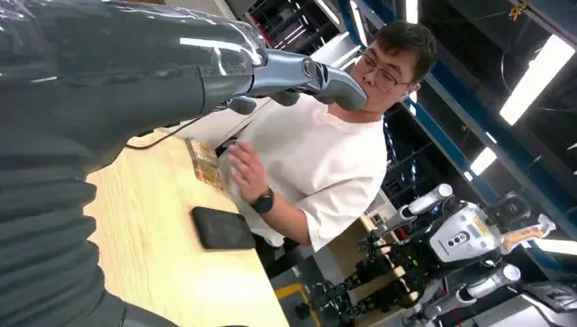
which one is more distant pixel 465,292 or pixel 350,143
The farther one is pixel 465,292.
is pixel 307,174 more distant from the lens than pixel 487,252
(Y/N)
N
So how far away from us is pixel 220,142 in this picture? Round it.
About 72cm.
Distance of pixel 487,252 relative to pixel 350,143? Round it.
About 153cm.
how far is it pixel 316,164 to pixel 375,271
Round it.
approx 166cm
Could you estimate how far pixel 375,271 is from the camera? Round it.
Around 206cm.
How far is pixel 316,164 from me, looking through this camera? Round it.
The camera is 68cm from pixel 316,164.
